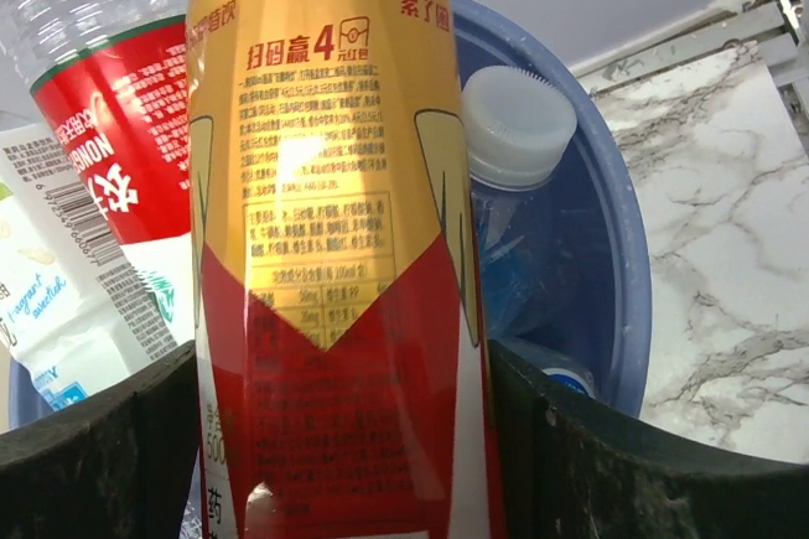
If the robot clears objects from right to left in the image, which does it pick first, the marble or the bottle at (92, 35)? the marble
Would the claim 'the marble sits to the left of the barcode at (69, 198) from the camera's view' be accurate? no
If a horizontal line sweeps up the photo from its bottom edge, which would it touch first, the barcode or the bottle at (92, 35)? the barcode
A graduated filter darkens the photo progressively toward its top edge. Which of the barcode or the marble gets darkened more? the barcode
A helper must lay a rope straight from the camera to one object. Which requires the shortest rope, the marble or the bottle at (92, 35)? the bottle
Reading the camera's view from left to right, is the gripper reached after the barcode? yes
